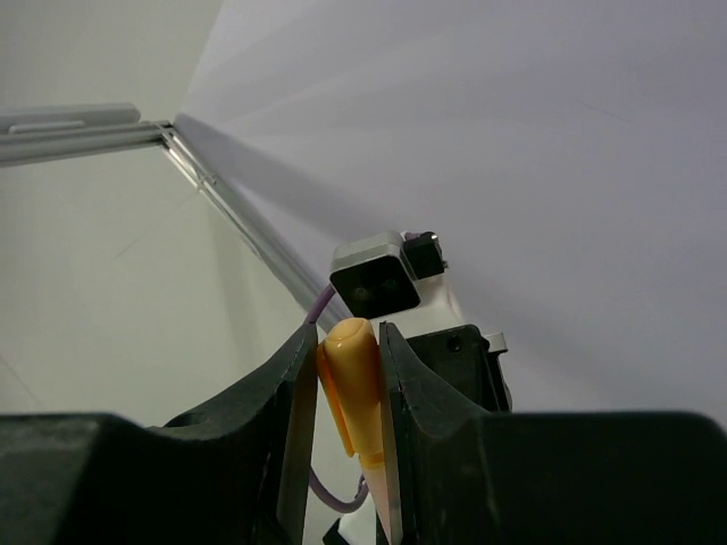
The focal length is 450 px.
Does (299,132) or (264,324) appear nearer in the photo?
(299,132)

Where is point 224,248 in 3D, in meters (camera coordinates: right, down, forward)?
(-0.241, -0.047, 0.764)

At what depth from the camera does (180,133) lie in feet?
2.388

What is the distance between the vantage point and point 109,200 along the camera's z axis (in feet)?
2.757

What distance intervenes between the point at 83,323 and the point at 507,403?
1.089m

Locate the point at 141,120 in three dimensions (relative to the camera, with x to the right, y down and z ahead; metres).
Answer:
(-0.355, -0.245, 0.705)

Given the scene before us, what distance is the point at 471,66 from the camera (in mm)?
485

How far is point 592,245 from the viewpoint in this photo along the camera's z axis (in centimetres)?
50.2

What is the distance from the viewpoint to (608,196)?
474mm

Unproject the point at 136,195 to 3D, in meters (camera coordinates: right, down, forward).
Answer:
(-0.411, -0.144, 0.800)

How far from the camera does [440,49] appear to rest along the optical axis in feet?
1.618

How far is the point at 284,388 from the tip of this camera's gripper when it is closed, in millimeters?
60

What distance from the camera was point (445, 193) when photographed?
55.5 centimetres

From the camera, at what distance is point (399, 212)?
593 millimetres

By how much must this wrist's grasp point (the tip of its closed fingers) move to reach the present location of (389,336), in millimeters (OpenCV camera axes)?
(12, -2, -20)

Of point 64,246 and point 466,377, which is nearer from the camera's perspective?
point 466,377

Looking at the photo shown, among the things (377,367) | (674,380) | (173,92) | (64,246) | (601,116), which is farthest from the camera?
(64,246)

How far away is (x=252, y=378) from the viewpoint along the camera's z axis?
9.7cm

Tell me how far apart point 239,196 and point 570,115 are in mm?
490

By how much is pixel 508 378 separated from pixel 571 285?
0.548ft

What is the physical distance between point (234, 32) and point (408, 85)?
0.874 ft

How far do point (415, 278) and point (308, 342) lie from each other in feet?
0.431

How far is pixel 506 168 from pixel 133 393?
3.154ft

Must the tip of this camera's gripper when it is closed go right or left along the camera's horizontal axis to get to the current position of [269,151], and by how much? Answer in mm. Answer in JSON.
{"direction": "left", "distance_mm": 135}

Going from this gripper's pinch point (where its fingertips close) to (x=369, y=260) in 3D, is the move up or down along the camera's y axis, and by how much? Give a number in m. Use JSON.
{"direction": "up", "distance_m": 0.027}

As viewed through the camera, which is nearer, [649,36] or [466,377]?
[466,377]

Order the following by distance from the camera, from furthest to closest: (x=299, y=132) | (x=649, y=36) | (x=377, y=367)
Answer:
(x=299, y=132)
(x=649, y=36)
(x=377, y=367)
